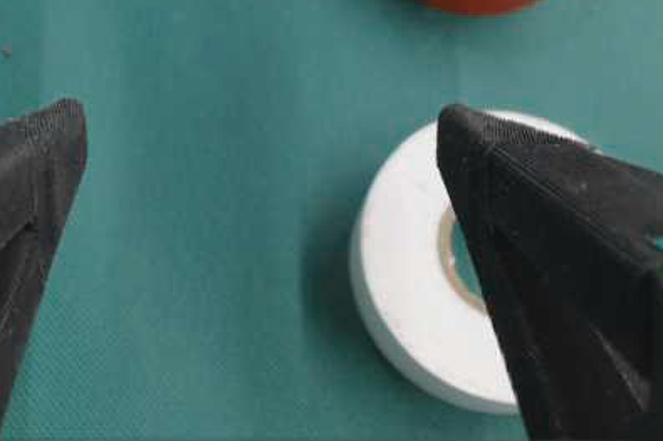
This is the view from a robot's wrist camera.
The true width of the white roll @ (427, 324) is 26 millimeters.
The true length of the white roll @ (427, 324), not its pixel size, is 61 millimeters.
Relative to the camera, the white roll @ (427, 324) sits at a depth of 260 millimeters.
